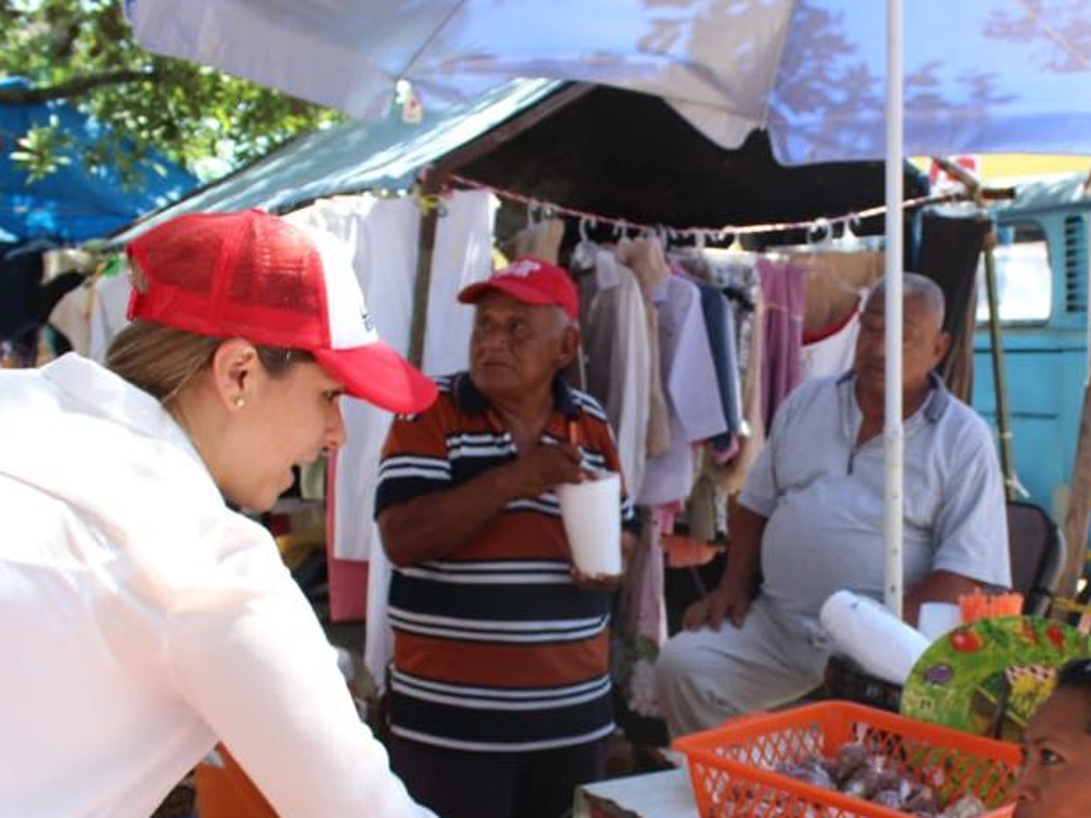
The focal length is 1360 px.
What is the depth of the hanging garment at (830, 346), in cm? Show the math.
Opposite edges: (857, 308), (803, 380)
Actual span ~ 40.8 cm
Span in pixels = sqrt((857 - 803)**2 + (380 - 308)**2) = 90 px
Distance = focal length * actual span / span in pixels = 1360 * 40.8 / 90 = 616.5 cm
